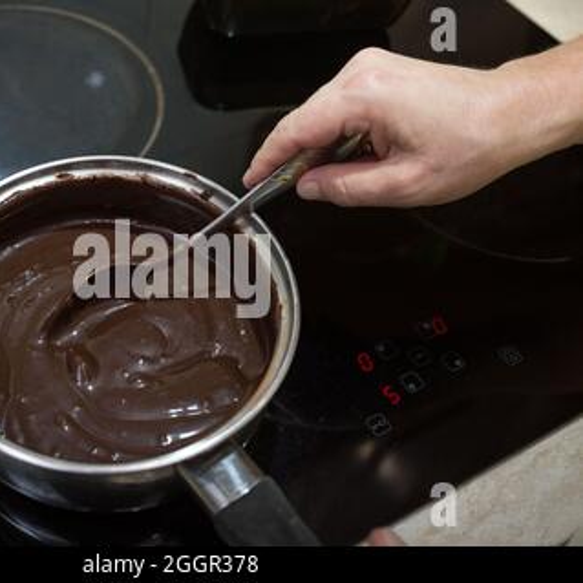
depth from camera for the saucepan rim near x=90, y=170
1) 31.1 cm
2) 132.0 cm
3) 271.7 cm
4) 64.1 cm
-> 4
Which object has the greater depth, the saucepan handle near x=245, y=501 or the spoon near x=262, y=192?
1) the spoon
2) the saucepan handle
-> 1
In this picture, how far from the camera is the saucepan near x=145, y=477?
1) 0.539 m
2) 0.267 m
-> 1
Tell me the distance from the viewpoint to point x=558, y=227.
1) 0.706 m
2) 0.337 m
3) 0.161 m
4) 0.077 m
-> 1
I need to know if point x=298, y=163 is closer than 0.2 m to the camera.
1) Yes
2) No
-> 2
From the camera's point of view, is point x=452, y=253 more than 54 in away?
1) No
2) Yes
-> 1
